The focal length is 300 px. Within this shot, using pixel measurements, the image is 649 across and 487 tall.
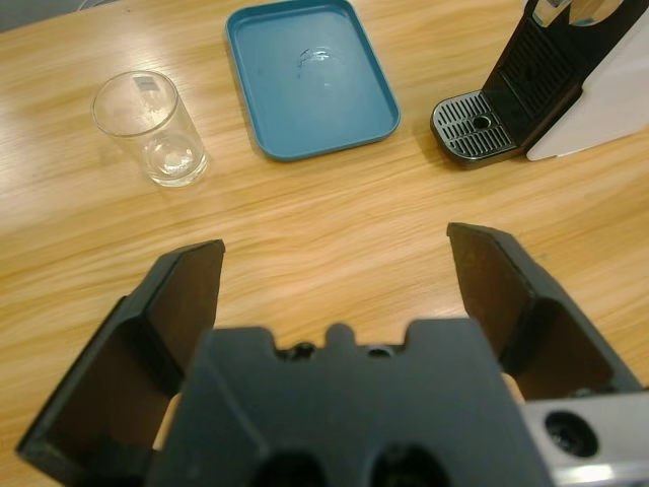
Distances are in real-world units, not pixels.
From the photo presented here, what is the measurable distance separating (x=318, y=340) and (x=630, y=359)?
30.3 cm

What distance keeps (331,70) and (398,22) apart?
0.429ft

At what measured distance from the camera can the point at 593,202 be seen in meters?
0.336

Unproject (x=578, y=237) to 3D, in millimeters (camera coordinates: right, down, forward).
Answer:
(266, -27, 322)

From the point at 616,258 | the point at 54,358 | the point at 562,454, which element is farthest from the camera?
the point at 616,258

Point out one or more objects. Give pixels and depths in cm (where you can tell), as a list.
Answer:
- blue tray [309, 76]: 36.9 cm
- clear glass [150, 126]
- round metal drip grate [477, 126]: 34.0 cm
- white coffee machine [608, 91]: 25.0 cm

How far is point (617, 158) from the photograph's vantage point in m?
0.356

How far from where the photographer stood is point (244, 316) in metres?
0.285

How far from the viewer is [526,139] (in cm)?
31.2

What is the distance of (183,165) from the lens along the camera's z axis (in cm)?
30.6

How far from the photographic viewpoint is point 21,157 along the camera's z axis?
323mm

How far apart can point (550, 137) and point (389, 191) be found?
0.167 meters

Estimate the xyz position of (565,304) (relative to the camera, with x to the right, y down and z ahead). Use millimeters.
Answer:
(55, 10, 70)

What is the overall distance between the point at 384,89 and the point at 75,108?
14.37 inches

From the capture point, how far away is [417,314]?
0.960ft

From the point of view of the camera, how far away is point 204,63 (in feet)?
1.216

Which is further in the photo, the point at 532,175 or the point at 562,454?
the point at 532,175
